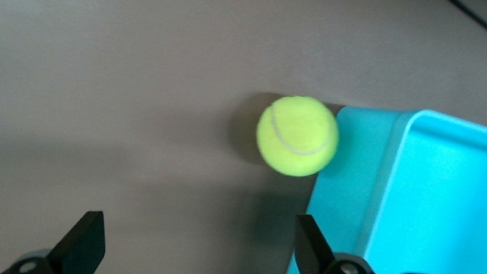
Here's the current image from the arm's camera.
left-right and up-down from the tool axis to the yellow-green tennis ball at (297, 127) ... Right 2.7 in and up 1.1 in.
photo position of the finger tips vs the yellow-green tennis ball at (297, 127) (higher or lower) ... Lower.
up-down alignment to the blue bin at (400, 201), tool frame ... Down 2.6 in.
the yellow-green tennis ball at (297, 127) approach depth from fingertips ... 3.7 in.
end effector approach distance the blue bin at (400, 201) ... 6.7 in.
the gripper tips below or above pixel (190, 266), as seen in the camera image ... Above.
